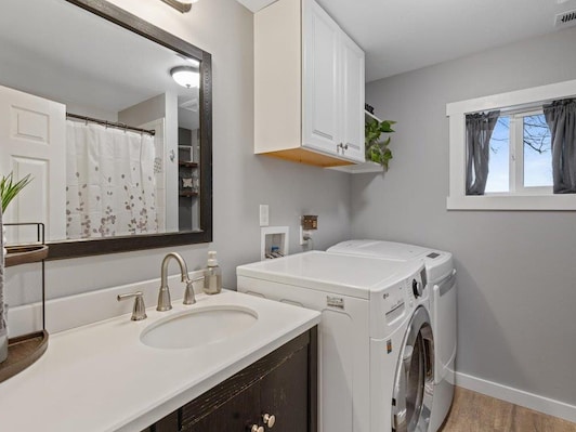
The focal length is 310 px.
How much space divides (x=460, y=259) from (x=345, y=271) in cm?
126

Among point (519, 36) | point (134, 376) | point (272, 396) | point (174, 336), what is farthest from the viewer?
point (519, 36)

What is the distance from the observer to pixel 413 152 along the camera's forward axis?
8.07 ft

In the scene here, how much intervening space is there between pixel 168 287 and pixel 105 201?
16.0 inches

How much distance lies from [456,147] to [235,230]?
169 centimetres

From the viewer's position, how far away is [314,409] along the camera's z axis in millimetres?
1192

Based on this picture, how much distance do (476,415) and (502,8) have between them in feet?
7.85

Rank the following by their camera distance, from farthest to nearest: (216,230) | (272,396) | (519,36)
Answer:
(519,36)
(216,230)
(272,396)

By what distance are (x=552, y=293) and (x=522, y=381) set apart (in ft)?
2.00

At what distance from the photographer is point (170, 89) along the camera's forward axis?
1.37m

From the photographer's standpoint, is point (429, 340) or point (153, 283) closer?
point (153, 283)

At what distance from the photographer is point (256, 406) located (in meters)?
0.93

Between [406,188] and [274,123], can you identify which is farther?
[406,188]

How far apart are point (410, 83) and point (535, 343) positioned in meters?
2.00

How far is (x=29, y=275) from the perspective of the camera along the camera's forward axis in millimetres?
977

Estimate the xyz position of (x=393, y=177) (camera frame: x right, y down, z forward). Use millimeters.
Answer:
(856, -318, 2558)

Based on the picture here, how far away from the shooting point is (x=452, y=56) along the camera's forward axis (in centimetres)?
224

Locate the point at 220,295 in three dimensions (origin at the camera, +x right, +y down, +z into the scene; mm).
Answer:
(-307, 357, 1422)

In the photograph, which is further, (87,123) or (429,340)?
(429,340)

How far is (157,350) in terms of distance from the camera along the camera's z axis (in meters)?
0.88

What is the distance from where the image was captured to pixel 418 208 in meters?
2.44

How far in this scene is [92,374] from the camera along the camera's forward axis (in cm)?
76

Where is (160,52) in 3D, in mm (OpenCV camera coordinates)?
(-543, -697, 1328)
